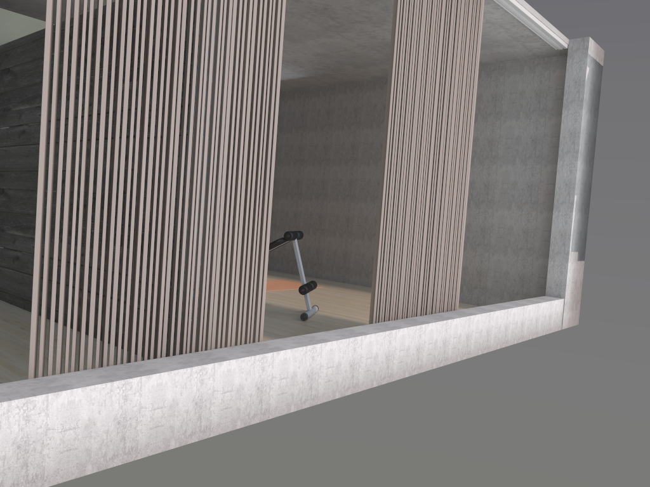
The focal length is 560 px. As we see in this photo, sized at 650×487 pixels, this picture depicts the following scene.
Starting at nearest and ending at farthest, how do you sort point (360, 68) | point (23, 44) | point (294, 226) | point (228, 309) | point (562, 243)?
1. point (228, 309)
2. point (23, 44)
3. point (562, 243)
4. point (360, 68)
5. point (294, 226)

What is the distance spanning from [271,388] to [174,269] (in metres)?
0.70

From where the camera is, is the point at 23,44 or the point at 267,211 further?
the point at 23,44

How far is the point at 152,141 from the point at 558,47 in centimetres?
473

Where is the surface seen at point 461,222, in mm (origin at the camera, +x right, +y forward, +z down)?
(1026, 4242, -155)

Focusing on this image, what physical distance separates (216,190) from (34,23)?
3.87 meters

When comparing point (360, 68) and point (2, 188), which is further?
point (360, 68)

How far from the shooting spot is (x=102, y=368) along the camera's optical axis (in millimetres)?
2124

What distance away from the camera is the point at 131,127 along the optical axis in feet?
7.11

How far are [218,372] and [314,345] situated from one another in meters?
0.59

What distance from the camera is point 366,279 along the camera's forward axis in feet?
24.7

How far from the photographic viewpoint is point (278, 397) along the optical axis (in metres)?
2.61

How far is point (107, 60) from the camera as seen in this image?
81.5 inches

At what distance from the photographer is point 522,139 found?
618 cm

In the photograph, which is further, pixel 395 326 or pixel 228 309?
pixel 395 326

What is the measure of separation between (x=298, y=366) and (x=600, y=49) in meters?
4.91

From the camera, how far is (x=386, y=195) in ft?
11.4

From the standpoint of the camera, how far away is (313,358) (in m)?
2.77

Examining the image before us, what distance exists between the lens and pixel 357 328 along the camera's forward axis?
3.27 m

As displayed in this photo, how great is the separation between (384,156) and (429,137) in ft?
1.68

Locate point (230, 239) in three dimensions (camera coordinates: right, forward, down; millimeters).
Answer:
(-432, 2579, -19)

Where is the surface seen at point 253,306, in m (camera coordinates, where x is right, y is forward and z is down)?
(-0.35, 2.73, 0.31)

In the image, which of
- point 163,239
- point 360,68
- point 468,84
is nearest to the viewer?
point 163,239
